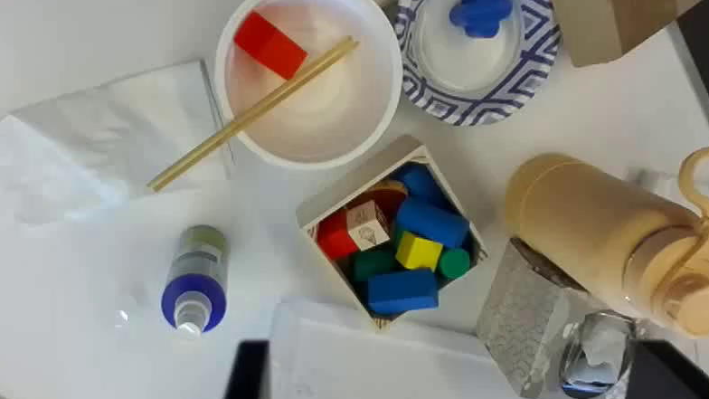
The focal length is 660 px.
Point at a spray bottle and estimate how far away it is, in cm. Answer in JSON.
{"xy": [195, 280], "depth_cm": 51.4}
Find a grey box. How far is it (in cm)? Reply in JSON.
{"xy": [525, 324], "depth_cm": 61.8}
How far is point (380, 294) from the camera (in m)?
0.617
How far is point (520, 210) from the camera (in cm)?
63.3
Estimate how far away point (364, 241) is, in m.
0.615
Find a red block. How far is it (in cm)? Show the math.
Position in the image: (270, 45)
Edges: (240, 25), (299, 68)
Apparent size = √((299 - 240)² + (68 - 25)²) = 73 px
Real size ≈ 6.0 cm
Depth = focal length · real size / apparent size = 660 · 6.0 / 73 = 54.2 cm
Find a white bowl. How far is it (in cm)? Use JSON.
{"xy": [379, 129], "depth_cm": 56.5}
